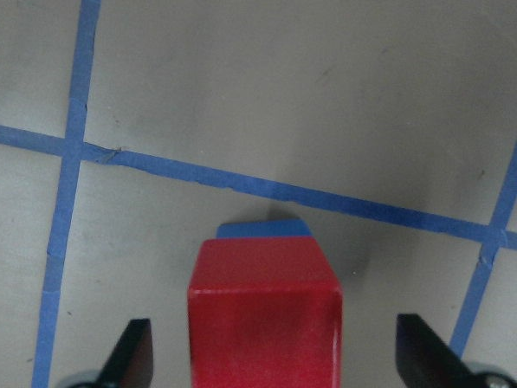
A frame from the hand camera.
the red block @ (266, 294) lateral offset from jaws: left: 0.4 cm
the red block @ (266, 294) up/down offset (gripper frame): up: 2.4 cm
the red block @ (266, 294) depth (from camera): 12.9 cm
